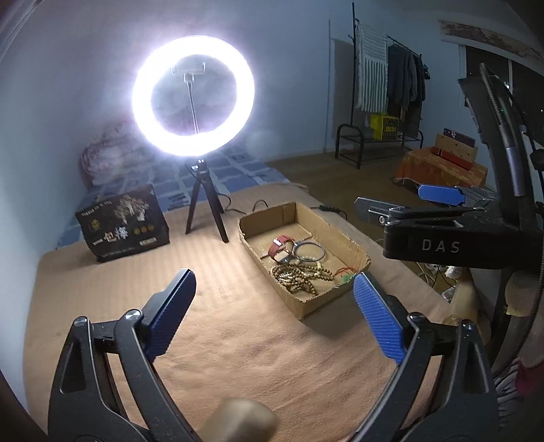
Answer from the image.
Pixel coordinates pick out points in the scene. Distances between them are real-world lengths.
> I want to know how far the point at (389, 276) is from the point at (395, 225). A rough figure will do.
Roughly 0.4 meters
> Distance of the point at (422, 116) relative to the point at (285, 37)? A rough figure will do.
Roughly 2.2 meters
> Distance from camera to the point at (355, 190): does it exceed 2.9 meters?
No
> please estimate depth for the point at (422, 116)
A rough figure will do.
Roughly 2.2 meters
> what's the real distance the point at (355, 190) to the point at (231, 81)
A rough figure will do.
Roughly 1.3 meters
